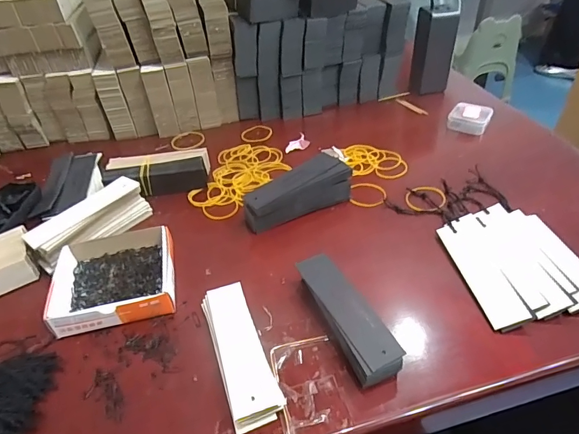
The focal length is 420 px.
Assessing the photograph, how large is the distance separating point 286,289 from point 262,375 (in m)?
0.096

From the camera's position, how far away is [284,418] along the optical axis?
1.036 feet

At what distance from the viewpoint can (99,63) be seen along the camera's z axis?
637 millimetres

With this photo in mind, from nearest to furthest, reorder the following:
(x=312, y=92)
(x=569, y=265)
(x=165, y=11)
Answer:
1. (x=569, y=265)
2. (x=165, y=11)
3. (x=312, y=92)

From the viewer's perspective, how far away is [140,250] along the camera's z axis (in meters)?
0.461

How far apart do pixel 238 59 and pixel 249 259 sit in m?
0.330

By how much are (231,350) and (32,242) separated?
244 mm

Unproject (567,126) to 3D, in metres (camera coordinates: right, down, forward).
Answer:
(1.039, -0.338, 1.558)

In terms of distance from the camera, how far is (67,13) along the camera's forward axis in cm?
56.8

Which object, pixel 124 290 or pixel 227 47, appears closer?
pixel 124 290

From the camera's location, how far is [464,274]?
1.328 ft

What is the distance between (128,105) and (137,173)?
16.5cm

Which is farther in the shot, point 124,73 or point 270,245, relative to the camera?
point 124,73

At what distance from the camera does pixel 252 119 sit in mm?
686

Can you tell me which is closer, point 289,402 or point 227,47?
point 289,402

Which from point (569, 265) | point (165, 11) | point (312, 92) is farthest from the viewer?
point (312, 92)

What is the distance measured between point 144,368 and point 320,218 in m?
0.245

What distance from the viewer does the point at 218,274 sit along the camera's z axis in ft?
1.417

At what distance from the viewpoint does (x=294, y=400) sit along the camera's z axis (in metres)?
0.326

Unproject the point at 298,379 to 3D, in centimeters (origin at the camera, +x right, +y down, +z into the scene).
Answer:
(0.7, 13.4, 34.0)

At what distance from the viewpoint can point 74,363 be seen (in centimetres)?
36.2

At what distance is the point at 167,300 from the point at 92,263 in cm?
12.0

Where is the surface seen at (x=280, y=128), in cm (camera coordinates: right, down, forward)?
(-1.4, -14.6, 69.1)
